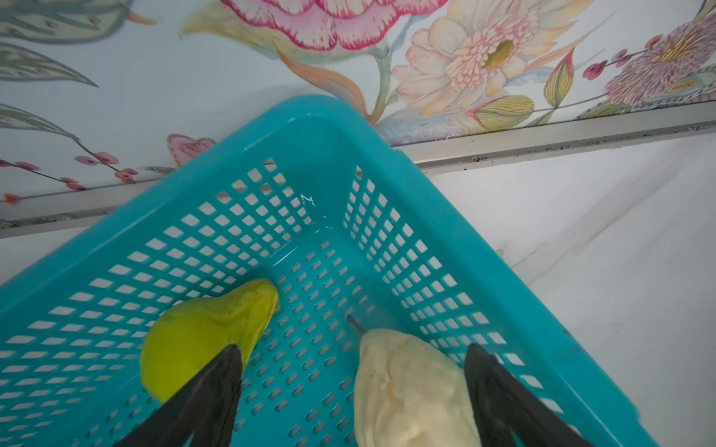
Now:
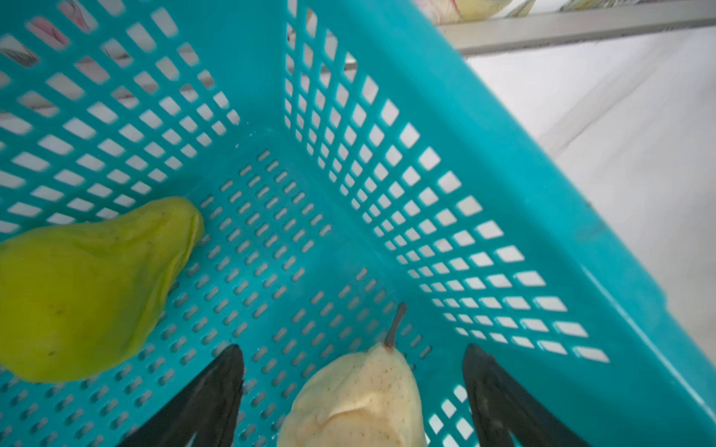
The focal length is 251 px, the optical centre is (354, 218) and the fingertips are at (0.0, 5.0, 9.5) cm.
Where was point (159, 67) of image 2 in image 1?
[261, 189]
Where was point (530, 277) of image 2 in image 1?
[532, 379]
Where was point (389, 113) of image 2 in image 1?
[421, 246]
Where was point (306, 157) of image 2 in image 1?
[357, 249]
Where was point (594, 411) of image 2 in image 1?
out of view
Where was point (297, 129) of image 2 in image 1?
[352, 231]
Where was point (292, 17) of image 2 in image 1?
[358, 178]
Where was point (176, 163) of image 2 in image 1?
[266, 253]
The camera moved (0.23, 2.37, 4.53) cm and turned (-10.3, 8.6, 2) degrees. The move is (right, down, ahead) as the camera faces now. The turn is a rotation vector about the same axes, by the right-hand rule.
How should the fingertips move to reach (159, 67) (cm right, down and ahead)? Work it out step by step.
Same point in image 1: (261, 189)
Lens distortion: small, but non-square pixels can throw off triangulation
Depth by eye ≈ 11.4 cm
Right of the camera ≈ -8.9 cm
Down from the camera ≈ -6.4 cm
From the fingertips = (right, down, depth) − fingertips = (-8.9, -6.4, 11.4) − (0.0, 5.0, 9.5) = (-8.9, -11.4, 1.9) cm
Would the fingertips close on that exact spot? no
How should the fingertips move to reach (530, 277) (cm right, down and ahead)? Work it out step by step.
Same point in image 1: (532, 379)
Lens distortion: small
Without the rotation = (532, 379) rotated by (10.3, -8.6, -2) degrees = (472, 307)
Shift in x = 472 − 530 = -58 px
Pixels from centre = 472 − 354 = 118 px
Depth = (focal length × move right − pixels from centre × move ahead) / shift = (251 × 0.23 − 118 × 4.53) / (-58) = (57.73 − 534.54) / (-58) = -476.81 / (-58) = 8.2 cm
Right of the camera = (x − centre x) × depth / focal length = (530 − 354) × 8.2 / 251 = 5.7 cm
Down from the camera = (y − centre y) × depth / focal length = (277 − 218) × 8.2 / 251 = 1.9 cm
From the fingertips = (right, down, depth) − fingertips = (5.7, 1.9, 8.2) − (0.0, 5.0, 9.5) = (5.7, -3.1, -1.3) cm
Would the fingertips close on that exact spot? no
